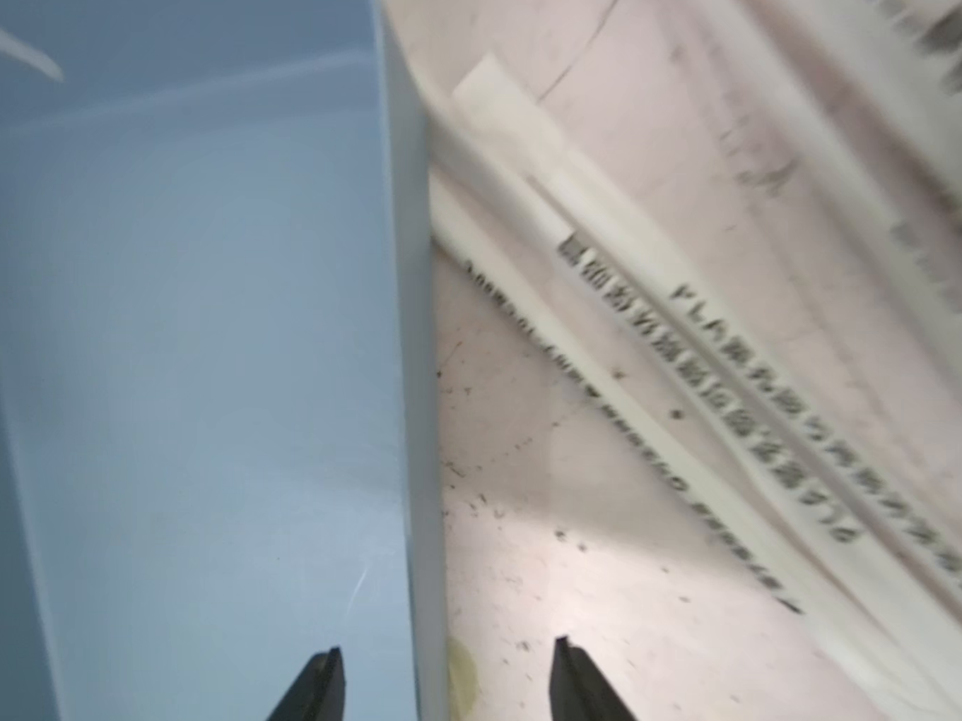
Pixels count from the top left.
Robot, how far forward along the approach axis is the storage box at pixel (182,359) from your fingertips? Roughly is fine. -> I'd say 3in.
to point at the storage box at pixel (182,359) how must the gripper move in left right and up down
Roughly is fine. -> Move 3in left and 1in up.
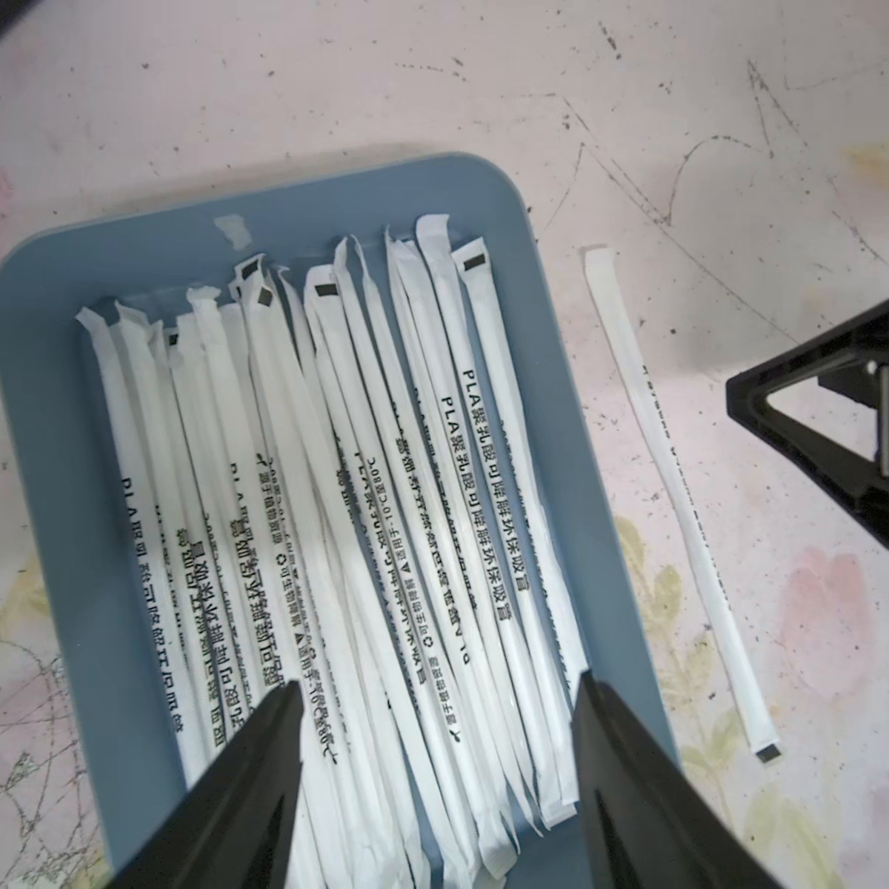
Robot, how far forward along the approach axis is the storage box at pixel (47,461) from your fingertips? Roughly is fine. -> I'd say 3in.
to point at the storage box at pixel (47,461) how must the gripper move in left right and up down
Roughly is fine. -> Move 5in left and 0in up.
